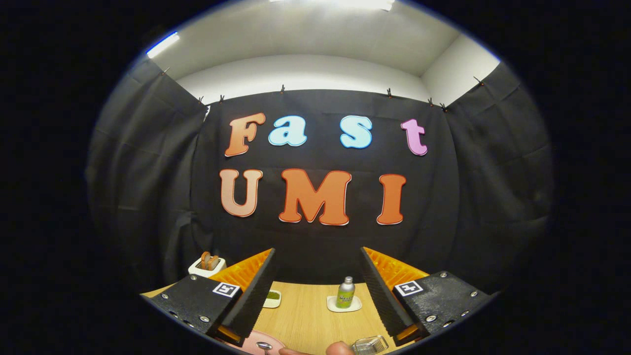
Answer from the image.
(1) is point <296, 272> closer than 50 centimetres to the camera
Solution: No
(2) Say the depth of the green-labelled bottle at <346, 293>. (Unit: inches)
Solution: 16.8 inches or so.
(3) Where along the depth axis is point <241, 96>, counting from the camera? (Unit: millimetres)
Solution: Estimated at 898 millimetres.
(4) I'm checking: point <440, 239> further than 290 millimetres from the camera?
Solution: Yes
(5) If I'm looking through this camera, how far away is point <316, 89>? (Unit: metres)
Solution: Its depth is about 0.861 metres.
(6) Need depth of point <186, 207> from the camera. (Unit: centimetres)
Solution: Somewhere near 79.4 centimetres.
